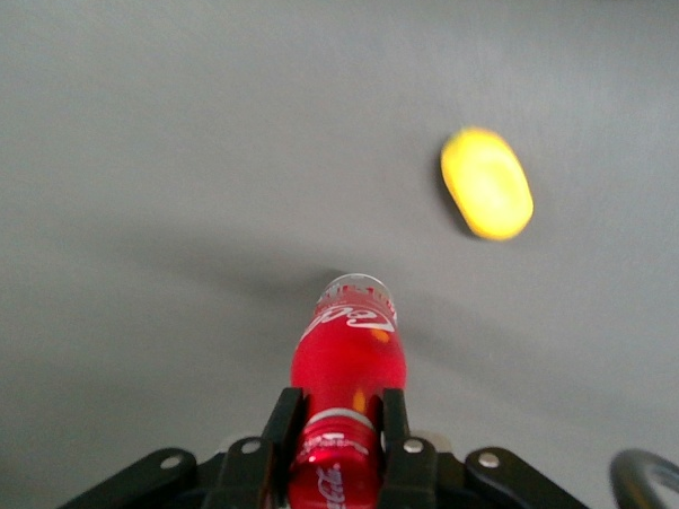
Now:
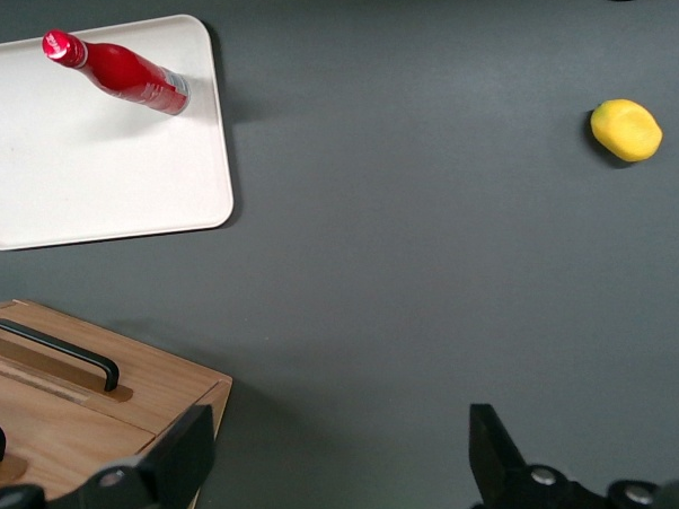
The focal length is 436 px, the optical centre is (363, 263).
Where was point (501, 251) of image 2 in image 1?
[265, 297]
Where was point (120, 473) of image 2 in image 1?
on the gripper
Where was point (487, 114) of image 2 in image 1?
[302, 85]
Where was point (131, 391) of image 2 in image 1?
out of view
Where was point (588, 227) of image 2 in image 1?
[398, 305]
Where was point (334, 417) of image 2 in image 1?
out of view
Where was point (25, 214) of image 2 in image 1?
out of view
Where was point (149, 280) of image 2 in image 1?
out of view
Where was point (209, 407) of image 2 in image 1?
on the gripper
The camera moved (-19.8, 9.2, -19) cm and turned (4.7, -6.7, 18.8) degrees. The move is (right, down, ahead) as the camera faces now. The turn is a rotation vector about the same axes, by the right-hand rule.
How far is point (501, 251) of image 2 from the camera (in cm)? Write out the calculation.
Match in image 1: (265, 297)
Lens distortion: small
Corrected for the turn = (265, 297) rotated by (-4.7, 6.7, -18.8) degrees = (337, 353)
Parallax in x = 337 - 501 = -164 px
Pixels from centre = 337 - 363 = -26 px
Depth = (focal length * move right - pixels from centre * move ahead) / parallax = (436 * (-19.8) - (-26) * (-19)) / (-164) = (-8632.8 - 494) / (-164) = -9126.8 / (-164) = 55.7 cm
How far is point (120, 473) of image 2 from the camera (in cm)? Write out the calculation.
Match in image 1: it moves with the camera, so can't triangulate
Depth ≈ 10.4 cm
